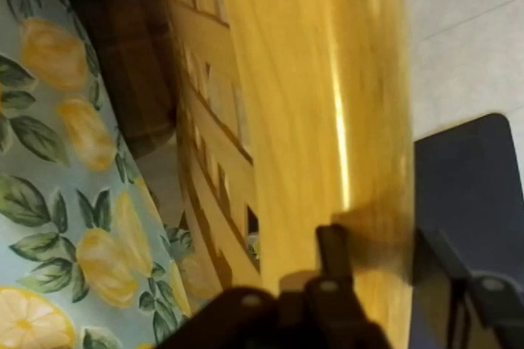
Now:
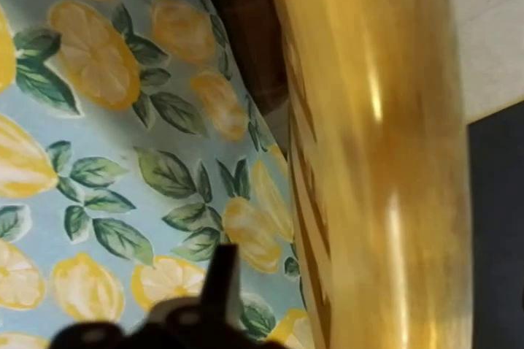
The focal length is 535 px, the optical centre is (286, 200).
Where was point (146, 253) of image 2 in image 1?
out of view
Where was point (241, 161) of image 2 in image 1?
[104, 192]
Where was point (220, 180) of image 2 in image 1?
[78, 210]
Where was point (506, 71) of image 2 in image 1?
hidden
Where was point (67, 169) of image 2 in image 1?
out of view
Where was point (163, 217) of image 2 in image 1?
[10, 245]
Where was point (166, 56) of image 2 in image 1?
[33, 80]
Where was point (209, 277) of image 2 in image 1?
on the gripper
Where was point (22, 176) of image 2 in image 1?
out of view
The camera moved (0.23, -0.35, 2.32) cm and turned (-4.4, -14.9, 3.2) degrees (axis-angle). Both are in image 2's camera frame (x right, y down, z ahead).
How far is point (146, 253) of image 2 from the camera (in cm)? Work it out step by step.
Same point in image 1: out of view, so can't triangulate
Estimated depth ≈ 41.6 cm
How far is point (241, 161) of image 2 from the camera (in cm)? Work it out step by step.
Same point in image 1: (104, 192)
Lens distortion: small
With the camera's turn undone = (104, 192) rotated by (4.4, 14.9, -3.2) degrees = (248, 158)
Parallax in x = 248 - 241 = 7 px, too small to triangulate
Estimated depth ≈ 49.3 cm
